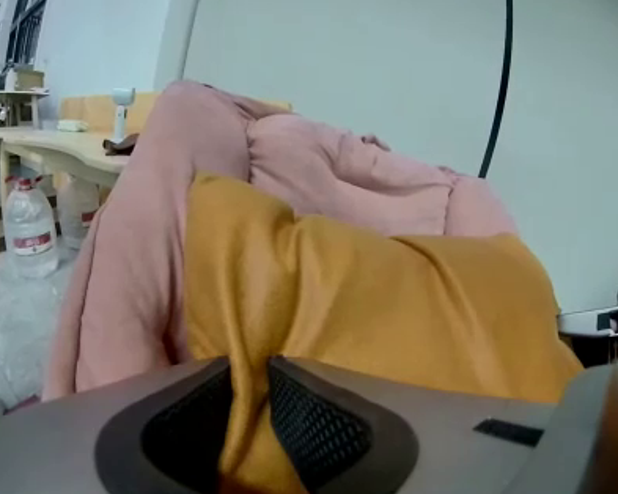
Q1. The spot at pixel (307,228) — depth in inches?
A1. 6.0 in

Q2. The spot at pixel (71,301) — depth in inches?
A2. 4.3 in

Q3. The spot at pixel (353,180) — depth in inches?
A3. 13.2 in

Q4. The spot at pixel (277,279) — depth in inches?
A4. 5.0 in

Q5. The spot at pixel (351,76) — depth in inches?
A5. 39.2 in

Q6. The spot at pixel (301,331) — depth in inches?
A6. 5.0 in

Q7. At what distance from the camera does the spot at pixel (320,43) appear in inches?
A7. 37.9 in

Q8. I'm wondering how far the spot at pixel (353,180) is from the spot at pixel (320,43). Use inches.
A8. 43.1 in

